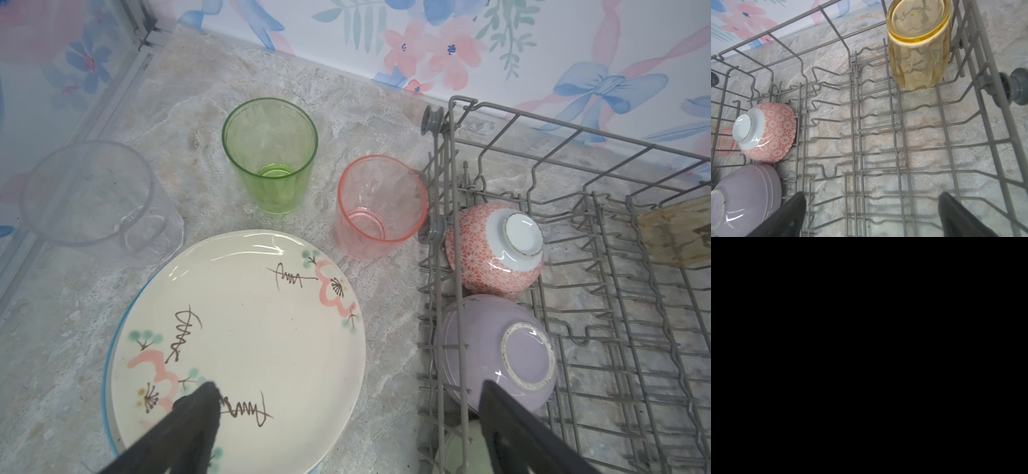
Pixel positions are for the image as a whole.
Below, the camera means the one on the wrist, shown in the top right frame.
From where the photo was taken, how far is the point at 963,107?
0.194m

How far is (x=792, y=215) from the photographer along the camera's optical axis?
72mm

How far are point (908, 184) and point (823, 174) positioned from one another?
0.475ft

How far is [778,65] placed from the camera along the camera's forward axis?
349 mm

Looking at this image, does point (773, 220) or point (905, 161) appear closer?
point (773, 220)

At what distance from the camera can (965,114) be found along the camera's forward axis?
19.2 cm

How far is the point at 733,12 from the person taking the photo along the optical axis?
13.02 inches

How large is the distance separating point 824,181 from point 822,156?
40mm

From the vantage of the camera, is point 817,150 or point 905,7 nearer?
point 905,7

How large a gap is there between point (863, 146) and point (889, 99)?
0.276 feet

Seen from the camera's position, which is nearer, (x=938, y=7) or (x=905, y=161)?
(x=938, y=7)

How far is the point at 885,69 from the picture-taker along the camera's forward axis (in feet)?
0.815

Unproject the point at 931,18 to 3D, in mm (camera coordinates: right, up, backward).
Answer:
(58, 88, -132)

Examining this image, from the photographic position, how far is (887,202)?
0.663 feet

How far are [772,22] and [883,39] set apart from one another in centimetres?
30.2

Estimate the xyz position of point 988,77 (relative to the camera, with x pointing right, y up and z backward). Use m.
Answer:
(0.101, 0.033, -0.117)

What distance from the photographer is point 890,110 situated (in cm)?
21.9
